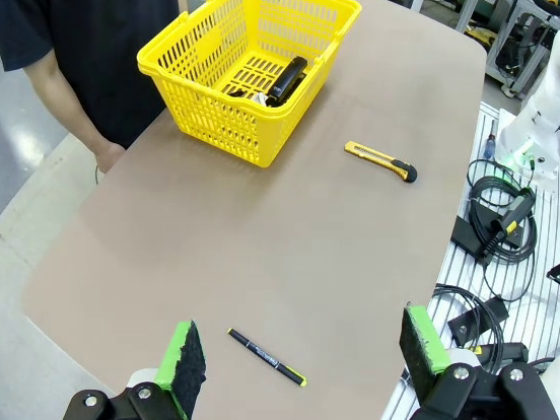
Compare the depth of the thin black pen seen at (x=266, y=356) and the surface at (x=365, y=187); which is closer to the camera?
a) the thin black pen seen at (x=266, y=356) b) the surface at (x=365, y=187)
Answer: a
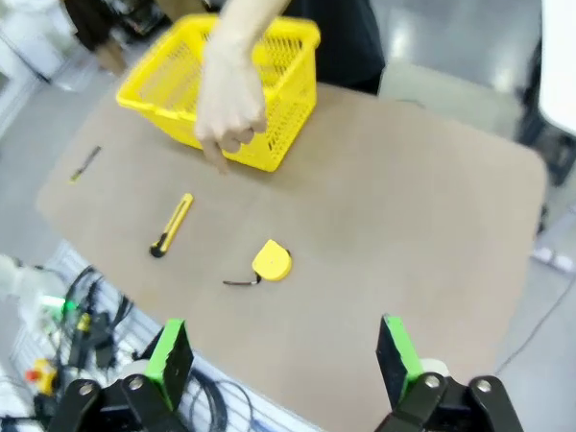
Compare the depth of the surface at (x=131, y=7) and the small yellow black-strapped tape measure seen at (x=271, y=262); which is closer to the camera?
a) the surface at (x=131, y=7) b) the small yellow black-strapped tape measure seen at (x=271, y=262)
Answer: b
